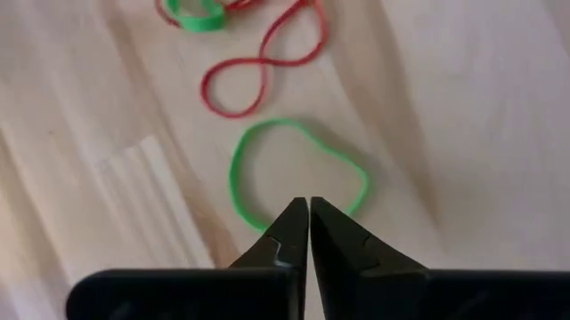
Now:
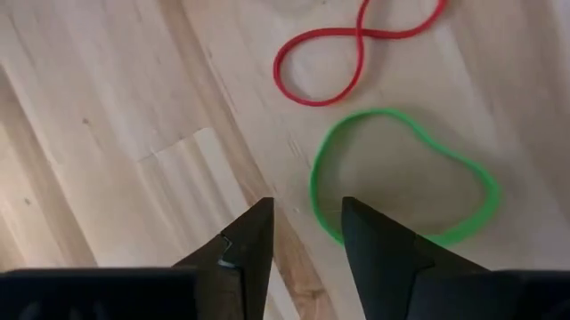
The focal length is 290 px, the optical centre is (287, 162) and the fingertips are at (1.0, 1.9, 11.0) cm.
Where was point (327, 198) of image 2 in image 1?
[244, 191]
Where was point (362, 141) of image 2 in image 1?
[268, 145]
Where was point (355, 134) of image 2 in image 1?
[264, 139]
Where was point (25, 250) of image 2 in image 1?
out of view
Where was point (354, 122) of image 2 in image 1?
[262, 129]
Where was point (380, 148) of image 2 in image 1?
[282, 149]
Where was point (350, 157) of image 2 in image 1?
[260, 158]
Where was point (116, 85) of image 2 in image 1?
[77, 102]
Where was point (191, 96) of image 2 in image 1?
[137, 110]
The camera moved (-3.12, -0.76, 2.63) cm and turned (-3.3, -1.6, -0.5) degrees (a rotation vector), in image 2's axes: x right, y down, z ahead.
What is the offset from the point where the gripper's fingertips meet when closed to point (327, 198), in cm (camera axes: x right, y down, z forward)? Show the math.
Match in image 1: (244, 191)
Lens distortion: small
Without the rotation = (244, 191) rotated by (3.3, 1.6, 0.5) degrees = (252, 174)
Shift in x = 252 - 327 = -75 px
Pixels from centre = 252 - 287 = -35 px
Depth = (focal length * move right - pixels from centre * move ahead) / shift = (290 * (-3.12) - (-35) * 2.63) / (-75) = (-904.8 - (-92.05)) / (-75) = -812.75 / (-75) = 10.8 cm
Right of the camera = (x - centre x) * depth / focal length = (327 - 287) * 10.8 / 290 = 1.5 cm
Down from the camera = (y - centre y) * depth / focal length = (198 - 162) * 10.8 / 290 = 1.3 cm
Offset = (right, down, depth) - fingertips = (1.5, 1.3, 10.8) - (1.0, 1.9, 11.0) = (0.5, -0.6, -0.2) cm
Between the fingers? yes
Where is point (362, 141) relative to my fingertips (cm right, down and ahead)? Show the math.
Match in image 1: (268, 145)
Lens distortion: small
Without the rotation = (268, 145) rotated by (3.3, 1.6, 0.5) degrees = (276, 128)
Shift in x = 276 - 362 = -86 px
Pixels from centre = 276 - 287 = -11 px
Depth = (focal length * move right - pixels from centre * move ahead) / shift = (290 * (-3.12) - (-11) * 2.63) / (-86) = (-904.8 - (-28.93)) / (-86) = -875.87 / (-86) = 10.2 cm
Right of the camera = (x - centre x) * depth / focal length = (362 - 287) * 10.2 / 290 = 2.6 cm
Down from the camera = (y - centre y) * depth / focal length = (141 - 162) * 10.2 / 290 = -0.7 cm
Offset = (right, down, depth) - fingertips = (2.6, -0.7, 10.2) - (1.0, 1.9, 11.0) = (1.6, -2.6, -0.8) cm
Between the fingers? no
